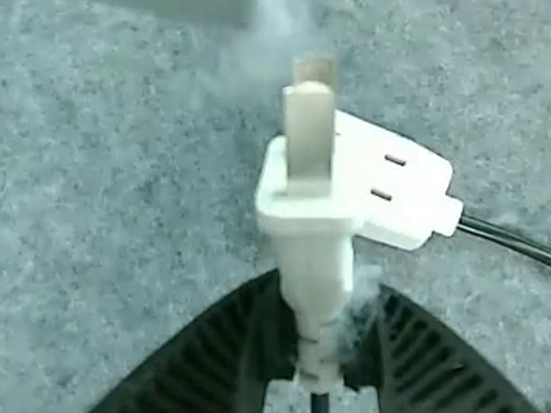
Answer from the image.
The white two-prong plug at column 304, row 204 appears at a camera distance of 94 mm.
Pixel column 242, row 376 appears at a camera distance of 104 mm.
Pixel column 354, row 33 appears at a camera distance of 238 mm.
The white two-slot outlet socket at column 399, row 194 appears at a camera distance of 203 mm.
